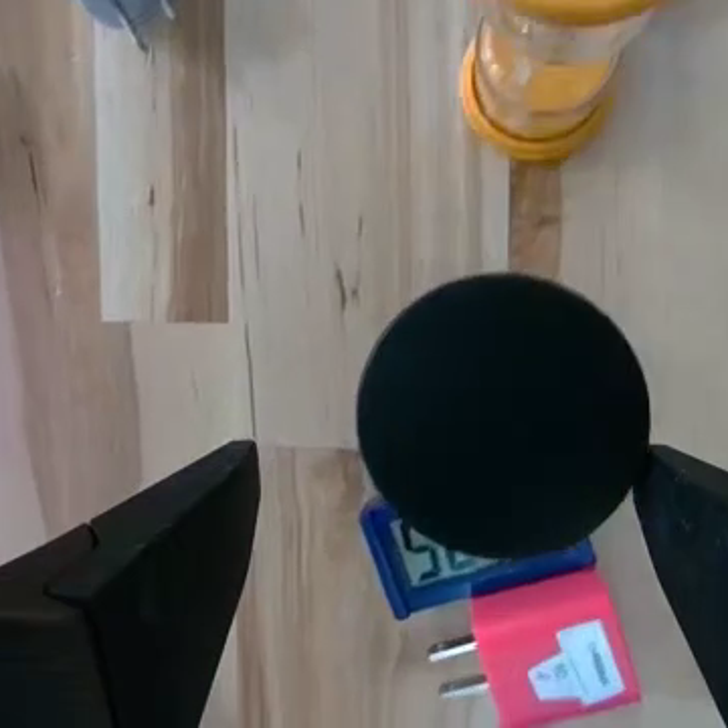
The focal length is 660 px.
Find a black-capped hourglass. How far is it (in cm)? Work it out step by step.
Position in the image: (500, 413)
Edges: (356, 415), (650, 415)
Apparent span = 650 - 356 = 294 px
Physical span ≈ 4.5 cm
Depth = focal length × physical span / apparent span = 660 × 4.5 / 294 = 10.1 cm
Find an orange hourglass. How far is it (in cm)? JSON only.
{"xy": [547, 73], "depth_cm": 13.7}
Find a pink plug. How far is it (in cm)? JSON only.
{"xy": [547, 648], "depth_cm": 17.3}
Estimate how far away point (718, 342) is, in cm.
19.1
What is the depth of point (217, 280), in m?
0.210
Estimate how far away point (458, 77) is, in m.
0.195
